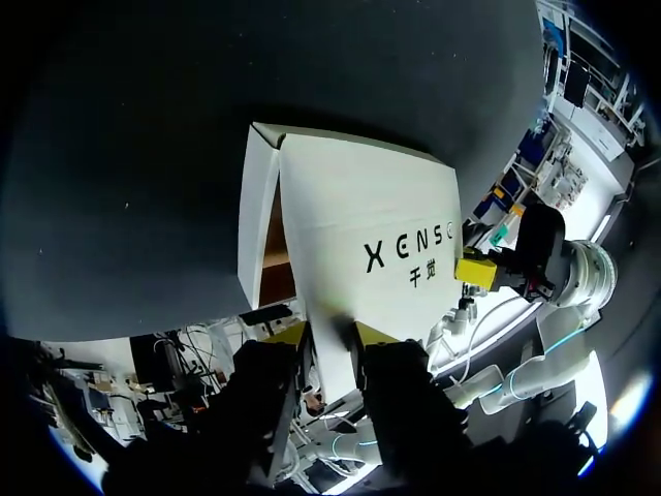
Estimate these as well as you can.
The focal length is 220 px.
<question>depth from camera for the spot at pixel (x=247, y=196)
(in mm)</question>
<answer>Around 125mm.</answer>
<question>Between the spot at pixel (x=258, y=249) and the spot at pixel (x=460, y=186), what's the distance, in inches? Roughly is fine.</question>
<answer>Around 15in.</answer>
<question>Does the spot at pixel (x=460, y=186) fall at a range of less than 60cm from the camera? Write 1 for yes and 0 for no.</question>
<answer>1</answer>
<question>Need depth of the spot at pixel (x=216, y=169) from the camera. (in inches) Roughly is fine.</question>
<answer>Around 4in.</answer>
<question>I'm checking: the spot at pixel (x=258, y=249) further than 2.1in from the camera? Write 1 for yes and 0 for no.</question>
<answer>1</answer>
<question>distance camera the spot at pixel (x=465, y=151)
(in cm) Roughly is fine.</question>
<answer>Around 26cm.</answer>
